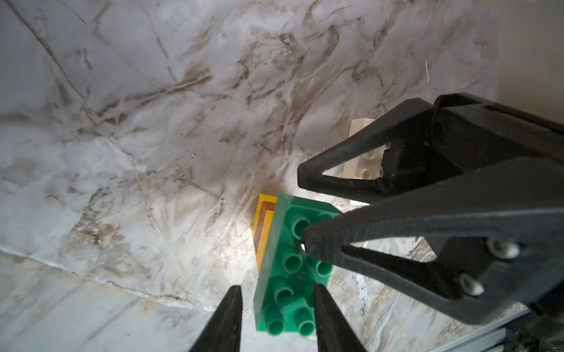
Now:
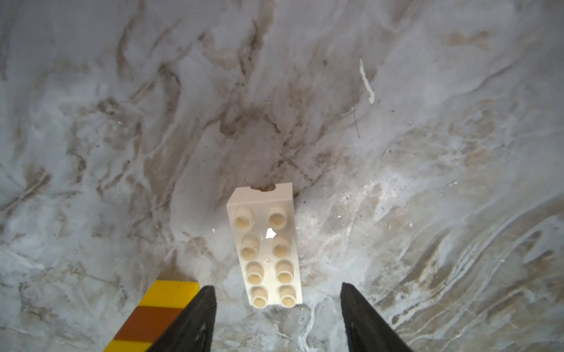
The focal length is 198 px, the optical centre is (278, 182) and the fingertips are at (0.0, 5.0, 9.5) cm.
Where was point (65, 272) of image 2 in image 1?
[168, 177]
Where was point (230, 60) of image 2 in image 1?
[369, 36]
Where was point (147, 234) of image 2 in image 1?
[272, 145]
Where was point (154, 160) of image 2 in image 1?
[302, 84]
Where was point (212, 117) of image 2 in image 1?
[349, 66]
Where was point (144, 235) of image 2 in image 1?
[269, 145]
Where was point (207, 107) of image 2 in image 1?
[348, 59]
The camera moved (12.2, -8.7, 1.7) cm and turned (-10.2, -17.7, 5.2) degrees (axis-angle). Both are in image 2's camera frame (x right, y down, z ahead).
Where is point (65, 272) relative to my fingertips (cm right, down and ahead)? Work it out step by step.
Match in image 1: (168, 177)
Lens distortion: small
Corrected for the turn = (168, 177) rotated by (10.2, 17.7, -5.2) degrees = (236, 150)
Shift in x = 236 - 65 = 171 px
Pixels from centre = 236 - 278 = -42 px
Depth = (focal length · move right - pixels from centre · move ahead) / shift = (198 · 12.2 - (-42) · 1.7) / 171 = (2415.6 - (-71.4)) / 171 = 2487 / 171 = 14.5 cm
Right of the camera ≈ -15.7 cm
Down from the camera ≈ 6.1 cm
From the fingertips = (right, down, depth) - fingertips = (-15.7, 6.1, 14.5) - (0.0, 5.0, 9.5) = (-15.7, 1.1, 5.0) cm
Between the fingers? no
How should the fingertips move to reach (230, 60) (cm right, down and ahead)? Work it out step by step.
Match in image 1: (369, 36)
Lens distortion: small
Corrected for the turn = (369, 36) rotated by (10.2, 17.7, -5.2) degrees = (467, -93)
Shift in x = 467 - 230 = 237 px
Pixels from centre = 467 - 278 = 189 px
Depth = (focal length · move right - pixels from centre · move ahead) / shift = (198 · 12.2 - 189 · 1.7) / 237 = (2415.6 - 321.3) / 237 = 2094.3 / 237 = 8.8 cm
Right of the camera ≈ -2.2 cm
Down from the camera ≈ -5.1 cm
From the fingertips = (right, down, depth) - fingertips = (-2.2, -5.1, 8.8) - (0.0, 5.0, 9.5) = (-2.2, -10.1, -0.7) cm
Between the fingers? no
